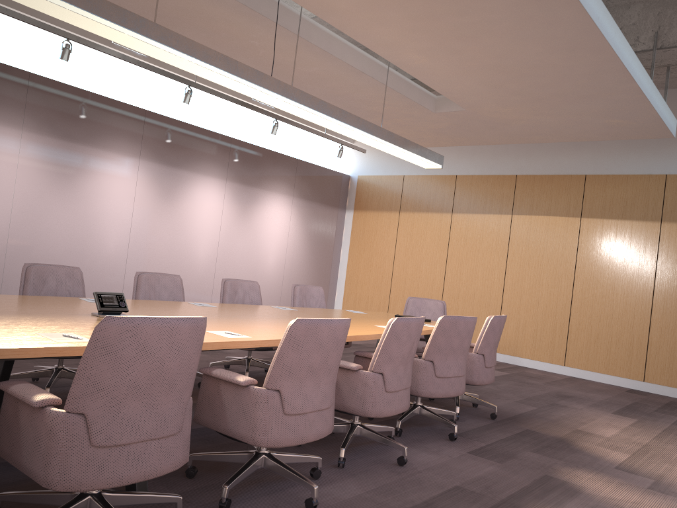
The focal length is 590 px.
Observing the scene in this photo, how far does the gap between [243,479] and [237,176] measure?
6829 mm

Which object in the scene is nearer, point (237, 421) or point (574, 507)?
point (237, 421)

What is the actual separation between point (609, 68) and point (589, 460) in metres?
3.12

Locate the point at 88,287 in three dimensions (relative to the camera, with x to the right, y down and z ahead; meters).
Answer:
(-3.26, 0.44, 7.65)

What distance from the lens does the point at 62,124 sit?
721 centimetres

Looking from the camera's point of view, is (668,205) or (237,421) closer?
(237,421)

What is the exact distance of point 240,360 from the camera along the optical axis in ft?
19.2

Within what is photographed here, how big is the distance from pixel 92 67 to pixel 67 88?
723 millimetres

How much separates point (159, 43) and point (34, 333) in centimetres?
189

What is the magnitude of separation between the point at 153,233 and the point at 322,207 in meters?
3.70

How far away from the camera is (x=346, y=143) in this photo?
31.2 feet

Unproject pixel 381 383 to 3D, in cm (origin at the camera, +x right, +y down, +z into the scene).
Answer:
(26, 79, 361)

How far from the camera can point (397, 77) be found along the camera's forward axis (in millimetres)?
6100

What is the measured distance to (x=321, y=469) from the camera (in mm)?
3487

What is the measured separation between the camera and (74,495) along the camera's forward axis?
2.36 meters

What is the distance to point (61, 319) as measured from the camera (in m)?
3.15

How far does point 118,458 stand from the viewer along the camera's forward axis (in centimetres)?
212

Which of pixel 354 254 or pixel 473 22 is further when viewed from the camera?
pixel 354 254

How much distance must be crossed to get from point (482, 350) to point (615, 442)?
1.35m

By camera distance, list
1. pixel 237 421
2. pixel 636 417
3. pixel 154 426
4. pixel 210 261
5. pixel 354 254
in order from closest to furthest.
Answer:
pixel 154 426 < pixel 237 421 < pixel 636 417 < pixel 210 261 < pixel 354 254

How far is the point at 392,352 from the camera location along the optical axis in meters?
3.61

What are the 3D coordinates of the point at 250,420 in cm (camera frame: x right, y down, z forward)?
(-42, 79, 278)

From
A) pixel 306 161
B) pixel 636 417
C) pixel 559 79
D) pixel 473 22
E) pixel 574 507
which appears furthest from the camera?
pixel 306 161
